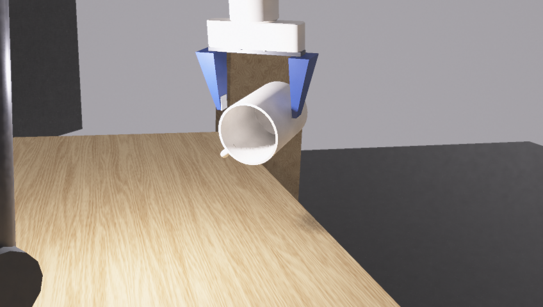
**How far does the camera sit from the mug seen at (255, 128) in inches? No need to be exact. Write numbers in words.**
Thirty-one inches

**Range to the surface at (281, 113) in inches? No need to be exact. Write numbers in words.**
Twenty-seven inches

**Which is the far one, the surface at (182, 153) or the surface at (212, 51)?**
The surface at (182, 153)

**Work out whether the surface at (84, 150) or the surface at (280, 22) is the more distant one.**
The surface at (84, 150)

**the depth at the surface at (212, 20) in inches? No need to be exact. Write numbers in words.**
Twenty-seven inches

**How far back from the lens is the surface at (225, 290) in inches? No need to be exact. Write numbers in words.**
Twenty-seven inches

